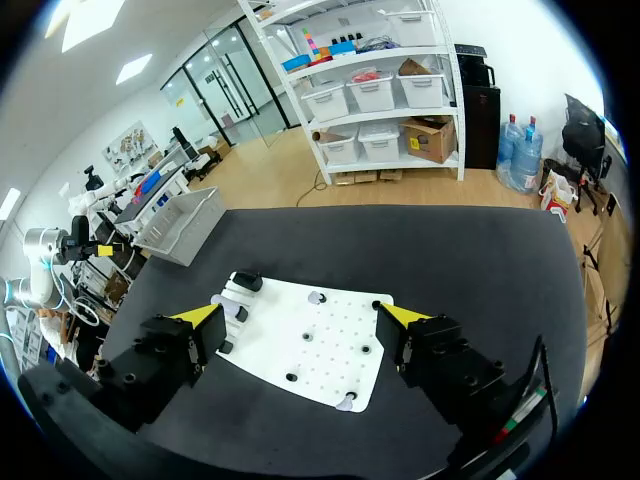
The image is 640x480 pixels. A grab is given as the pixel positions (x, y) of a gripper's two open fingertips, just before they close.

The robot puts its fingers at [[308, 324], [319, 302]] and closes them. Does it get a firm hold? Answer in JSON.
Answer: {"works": false, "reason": "finger_hits_object"}

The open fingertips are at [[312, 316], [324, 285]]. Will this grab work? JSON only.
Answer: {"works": true}

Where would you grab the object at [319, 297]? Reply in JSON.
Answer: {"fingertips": [[312, 311], [323, 290]]}

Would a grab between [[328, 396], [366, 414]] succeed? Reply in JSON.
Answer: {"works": true}

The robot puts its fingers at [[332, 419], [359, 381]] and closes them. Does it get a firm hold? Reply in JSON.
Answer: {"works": true}

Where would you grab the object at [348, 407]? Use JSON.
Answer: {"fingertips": [[335, 395], [363, 408]]}

